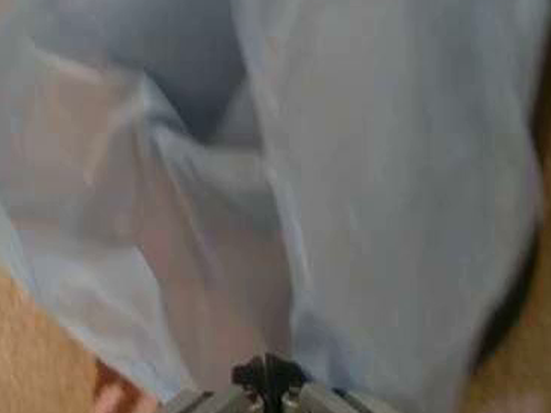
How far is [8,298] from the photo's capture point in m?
0.54

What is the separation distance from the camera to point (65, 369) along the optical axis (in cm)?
48.1

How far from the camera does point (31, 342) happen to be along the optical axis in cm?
50.6

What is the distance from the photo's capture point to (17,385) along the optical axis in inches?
19.38

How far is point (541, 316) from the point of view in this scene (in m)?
0.37

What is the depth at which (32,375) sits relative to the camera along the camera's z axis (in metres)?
0.49
